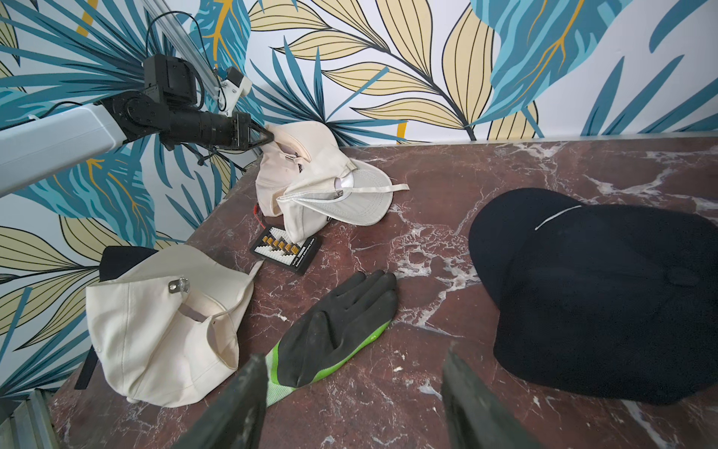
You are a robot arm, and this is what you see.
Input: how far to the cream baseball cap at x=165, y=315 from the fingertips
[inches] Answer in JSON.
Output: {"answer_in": 15.2}
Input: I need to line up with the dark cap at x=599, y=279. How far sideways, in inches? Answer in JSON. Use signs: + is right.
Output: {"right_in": 7.2}
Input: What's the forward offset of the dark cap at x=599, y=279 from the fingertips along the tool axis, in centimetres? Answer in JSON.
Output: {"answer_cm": 8.8}
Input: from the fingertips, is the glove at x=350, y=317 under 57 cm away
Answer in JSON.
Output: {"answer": true}
